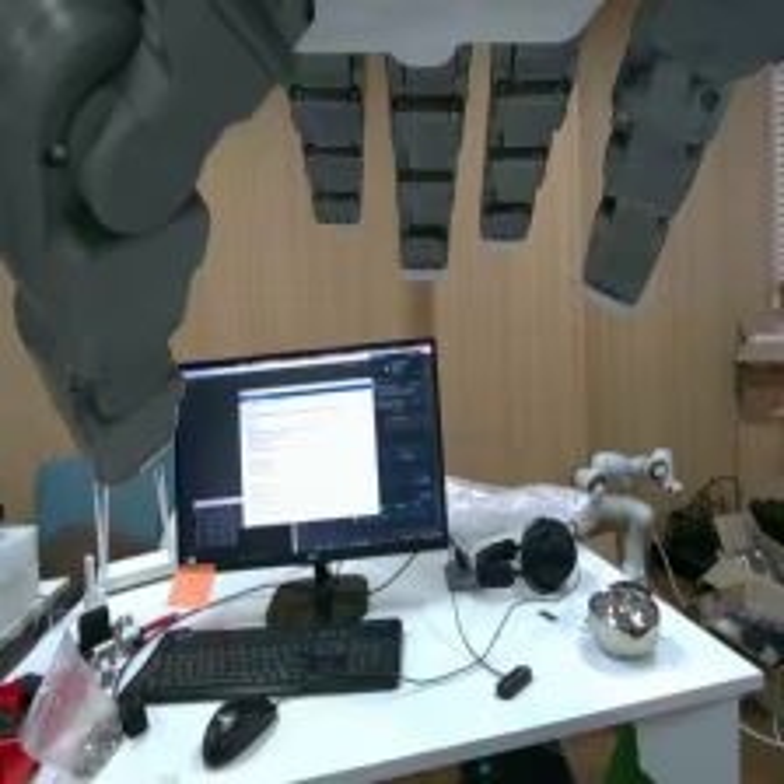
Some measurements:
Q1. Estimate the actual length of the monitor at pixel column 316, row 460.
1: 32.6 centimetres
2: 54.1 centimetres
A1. 2

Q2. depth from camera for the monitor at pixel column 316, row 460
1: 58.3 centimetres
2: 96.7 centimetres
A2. 2

